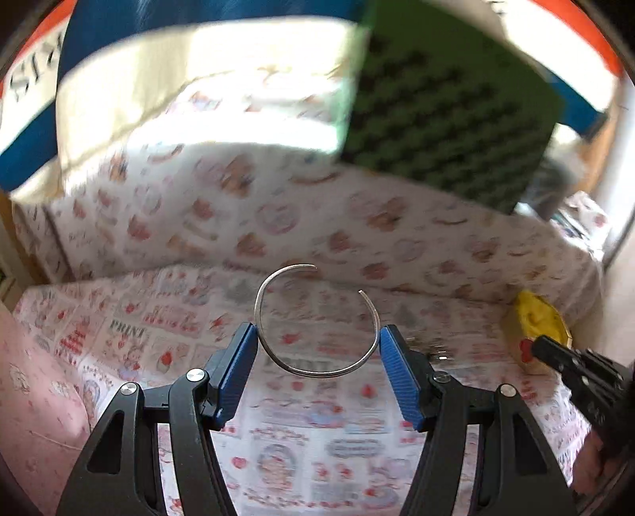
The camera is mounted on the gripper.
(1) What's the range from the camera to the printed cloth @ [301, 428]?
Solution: 0.151 metres
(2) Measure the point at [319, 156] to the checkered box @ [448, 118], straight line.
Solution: 0.097 metres
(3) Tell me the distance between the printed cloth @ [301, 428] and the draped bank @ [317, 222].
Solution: 0.169 metres
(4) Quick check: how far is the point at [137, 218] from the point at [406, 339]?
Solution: 0.305 metres
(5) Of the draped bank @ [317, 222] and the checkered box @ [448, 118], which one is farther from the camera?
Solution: the draped bank
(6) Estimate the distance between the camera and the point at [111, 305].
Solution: 0.197 metres
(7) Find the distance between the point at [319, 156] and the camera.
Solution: 0.169 metres
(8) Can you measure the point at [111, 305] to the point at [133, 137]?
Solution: 0.178 metres
